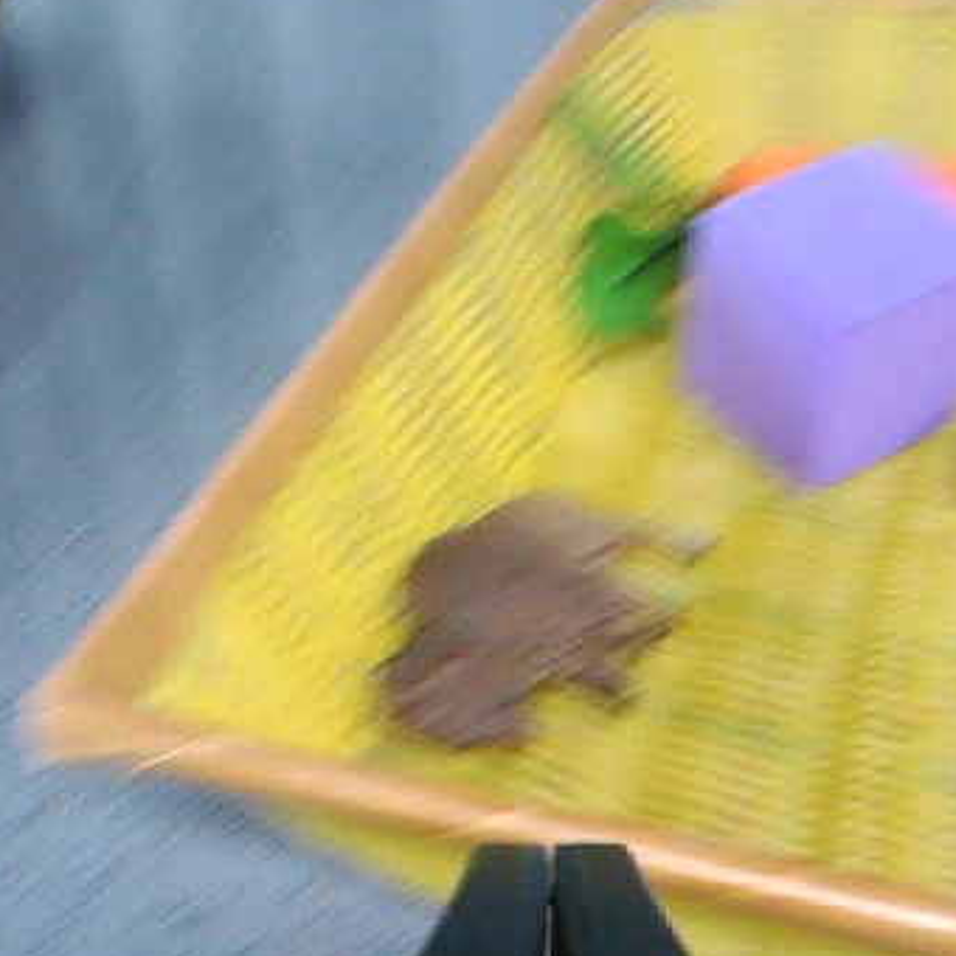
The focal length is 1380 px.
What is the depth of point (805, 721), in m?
0.313
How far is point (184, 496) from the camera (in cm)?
38.6
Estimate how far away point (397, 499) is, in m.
0.320
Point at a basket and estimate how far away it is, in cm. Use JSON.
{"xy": [912, 791], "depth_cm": 29.8}
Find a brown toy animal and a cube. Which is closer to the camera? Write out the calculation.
Brown toy animal: pixel (518, 600), depth ≈ 30.4 cm
Cube: pixel (850, 282), depth ≈ 34.6 cm
Comparison: 30.4 < 34.6
Closer: brown toy animal
